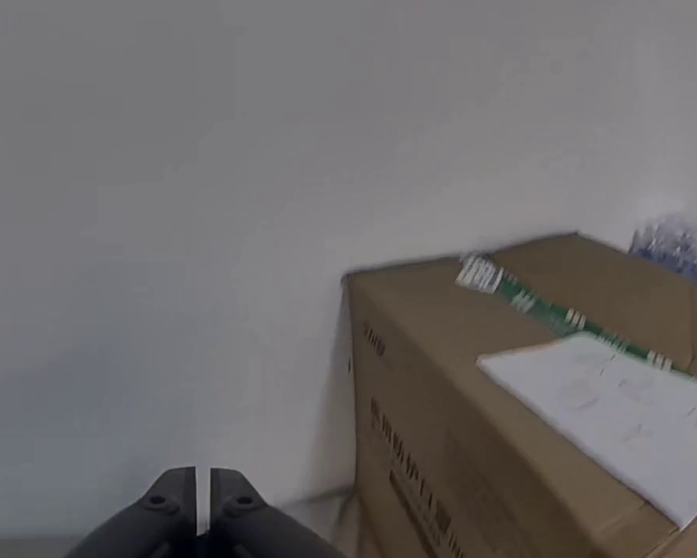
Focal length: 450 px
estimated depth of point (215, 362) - 74.6cm
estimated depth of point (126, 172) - 60.1cm
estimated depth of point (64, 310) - 62.2cm
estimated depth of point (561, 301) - 62.9cm
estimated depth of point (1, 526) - 68.1cm
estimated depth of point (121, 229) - 62.4cm
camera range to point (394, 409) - 64.4cm
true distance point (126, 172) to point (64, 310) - 25.6cm
